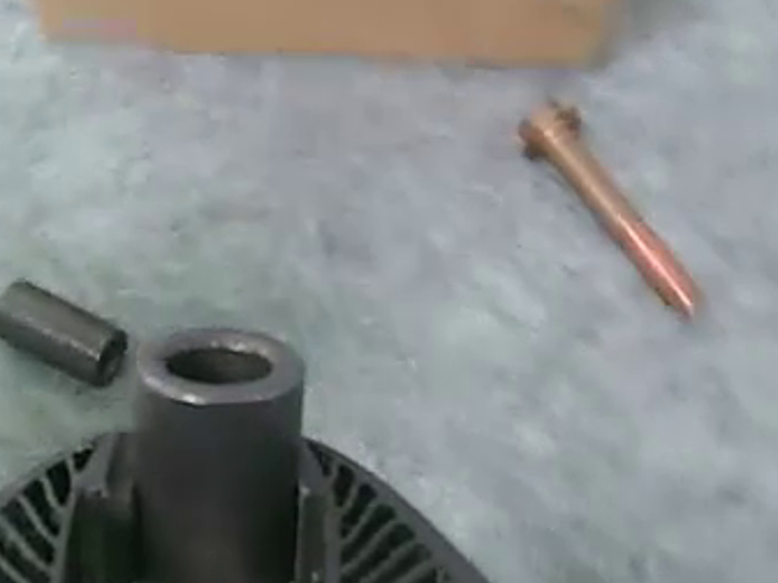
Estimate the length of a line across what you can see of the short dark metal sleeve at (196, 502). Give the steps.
Real span: about 1.9 cm
Opposite edges: (134, 499), (294, 508)
Apparent span = sqrt((294 - 134)^2 + (508 - 499)^2) = 160 px
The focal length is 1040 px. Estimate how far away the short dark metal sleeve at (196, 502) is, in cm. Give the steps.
Depth = focal length * real span / apparent span = 1040 * 1.9 / 160 = 12.3 cm
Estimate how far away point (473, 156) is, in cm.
32.6
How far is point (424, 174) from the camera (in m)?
0.32
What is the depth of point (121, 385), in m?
0.29
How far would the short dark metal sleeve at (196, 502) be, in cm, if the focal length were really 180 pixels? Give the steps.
Depth = focal length * real span / apparent span = 180 * 1.9 / 160 = 2.1 cm
